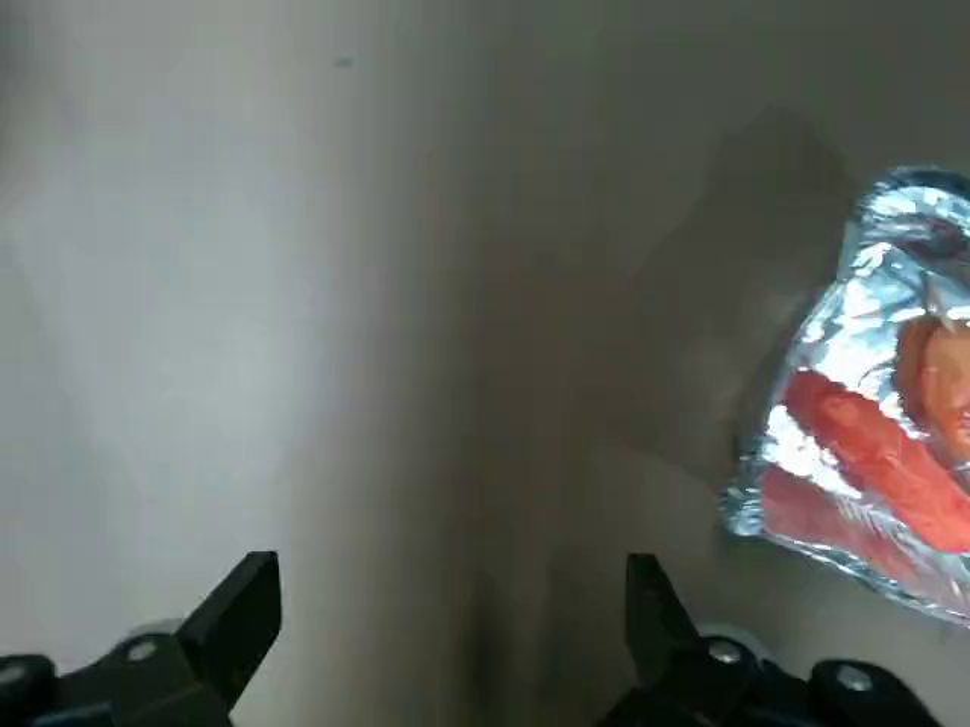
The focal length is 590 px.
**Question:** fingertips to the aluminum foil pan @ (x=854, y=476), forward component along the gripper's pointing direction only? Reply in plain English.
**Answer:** Depth-wise, along the approach, the aluminum foil pan @ (x=854, y=476) lies in front of the fingers by 12.7 centimetres.

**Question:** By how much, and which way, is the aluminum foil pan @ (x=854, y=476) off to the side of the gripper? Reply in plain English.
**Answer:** The left-right offset of the aluminum foil pan @ (x=854, y=476) with respect to the end effector is 18.2 centimetres to the right.

